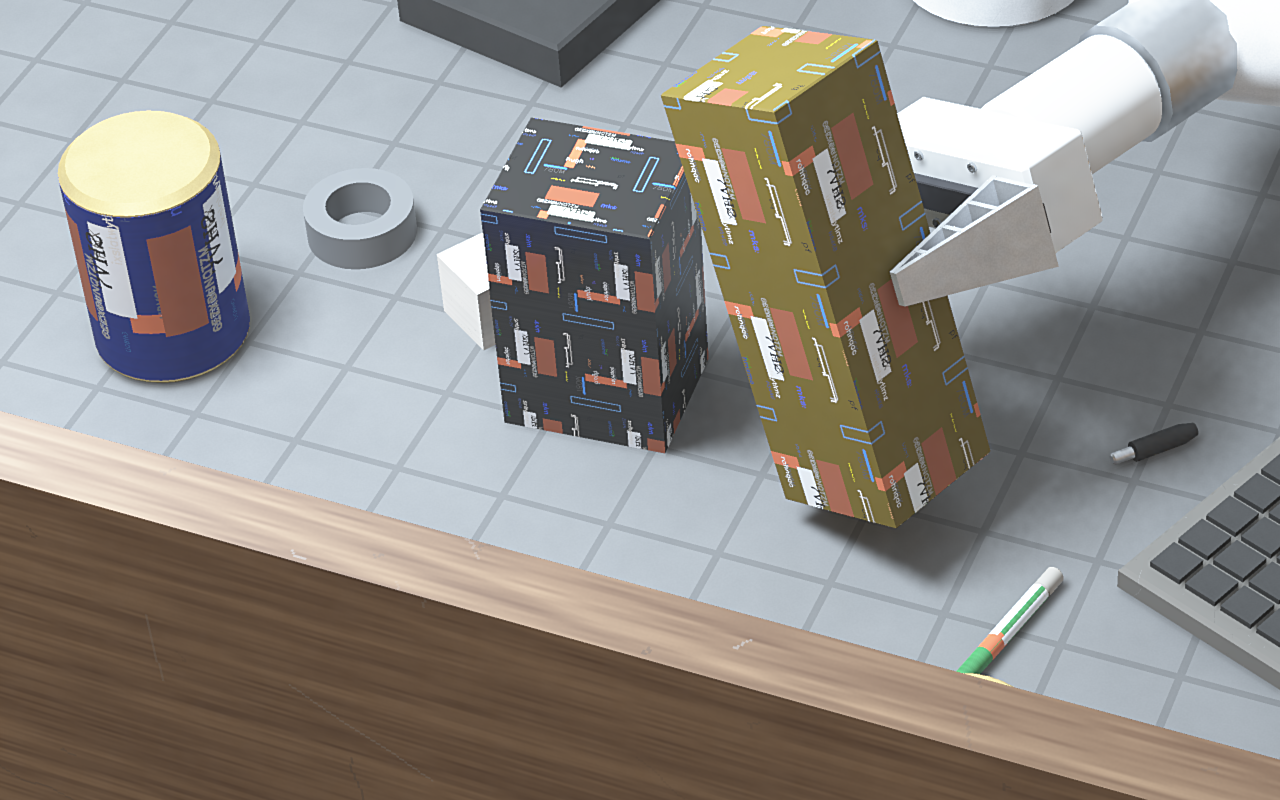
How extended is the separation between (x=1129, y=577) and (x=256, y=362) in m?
0.427

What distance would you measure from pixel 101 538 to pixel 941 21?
1.040m

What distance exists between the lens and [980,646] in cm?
144.3

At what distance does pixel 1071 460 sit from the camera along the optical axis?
1.532 m

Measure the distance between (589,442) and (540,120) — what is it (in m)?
0.150

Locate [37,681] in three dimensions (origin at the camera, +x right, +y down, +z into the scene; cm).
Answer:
(-15.0, 7.0, 84.8)

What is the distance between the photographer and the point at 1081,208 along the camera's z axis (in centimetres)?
146.5

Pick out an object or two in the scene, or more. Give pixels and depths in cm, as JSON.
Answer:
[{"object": "plug", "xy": [1156, 443], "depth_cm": 152.5}]

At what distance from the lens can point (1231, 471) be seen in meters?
1.521

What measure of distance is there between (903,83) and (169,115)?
38.8 centimetres

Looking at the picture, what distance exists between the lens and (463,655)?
770 millimetres

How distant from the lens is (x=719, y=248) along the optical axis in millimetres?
1442

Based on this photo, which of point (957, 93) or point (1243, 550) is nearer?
point (1243, 550)

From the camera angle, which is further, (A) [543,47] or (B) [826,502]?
(A) [543,47]

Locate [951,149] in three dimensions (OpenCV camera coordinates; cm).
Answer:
(13.5, -10.8, 147.6)

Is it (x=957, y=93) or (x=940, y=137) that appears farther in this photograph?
(x=957, y=93)

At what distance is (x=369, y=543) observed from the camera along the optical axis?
0.775 m

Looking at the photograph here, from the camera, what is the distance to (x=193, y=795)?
33.64 inches
